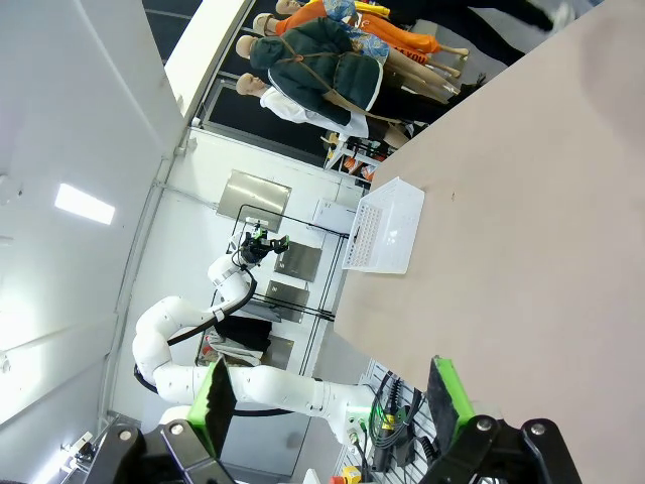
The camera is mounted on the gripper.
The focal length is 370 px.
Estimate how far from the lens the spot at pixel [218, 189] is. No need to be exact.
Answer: I'd estimate 164 inches.
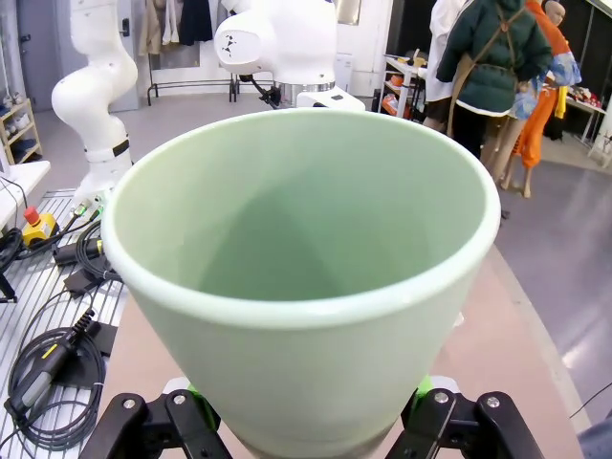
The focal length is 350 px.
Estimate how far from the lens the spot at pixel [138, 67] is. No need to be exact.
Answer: I'd estimate 120 inches.
